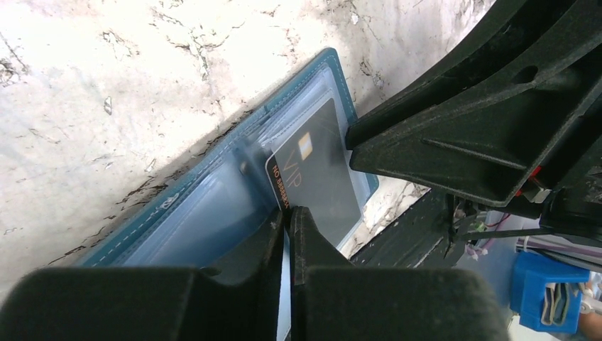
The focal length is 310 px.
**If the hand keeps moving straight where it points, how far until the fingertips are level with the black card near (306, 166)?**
About 0.021 m.

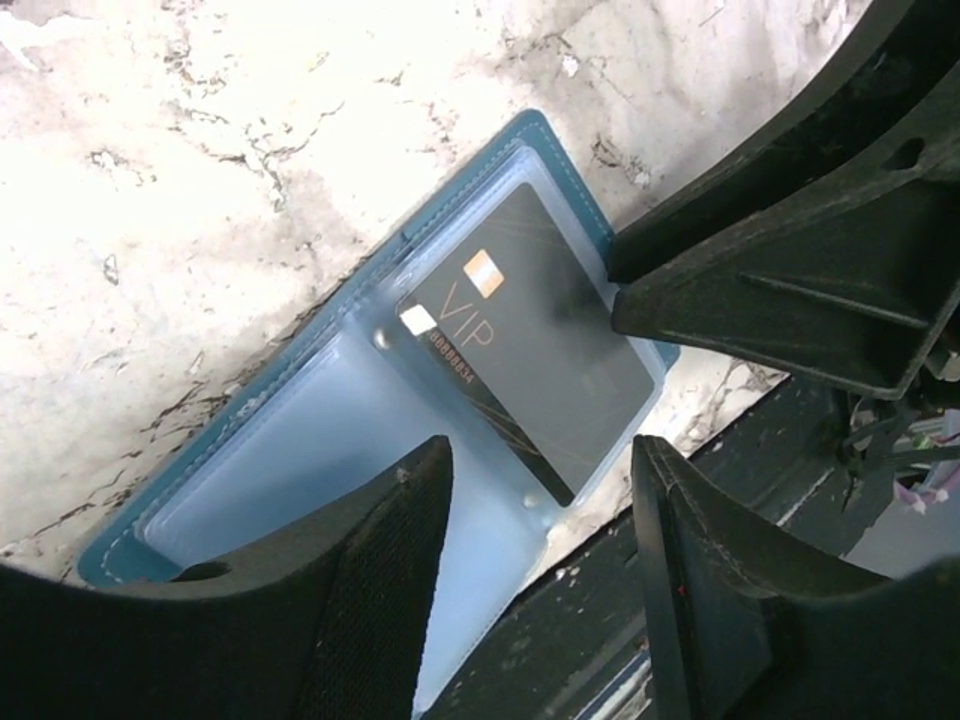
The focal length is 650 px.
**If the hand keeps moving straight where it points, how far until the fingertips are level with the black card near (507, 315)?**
About 0.046 m.

